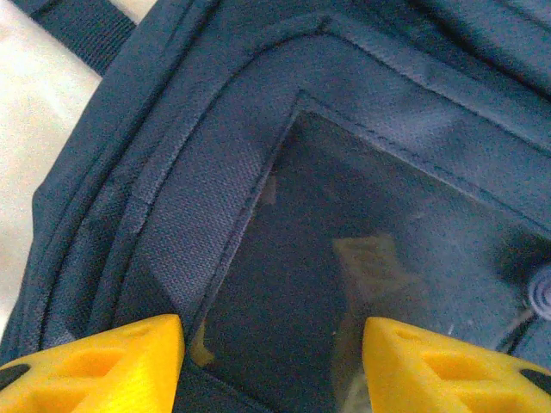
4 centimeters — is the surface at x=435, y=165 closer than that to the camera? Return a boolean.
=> False
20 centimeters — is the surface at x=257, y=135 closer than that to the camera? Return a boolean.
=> True
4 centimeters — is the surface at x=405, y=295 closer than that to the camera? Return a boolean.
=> False
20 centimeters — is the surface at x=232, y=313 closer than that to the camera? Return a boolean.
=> True
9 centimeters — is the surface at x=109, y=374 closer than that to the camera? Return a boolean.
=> True
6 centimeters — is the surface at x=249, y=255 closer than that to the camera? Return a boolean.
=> False
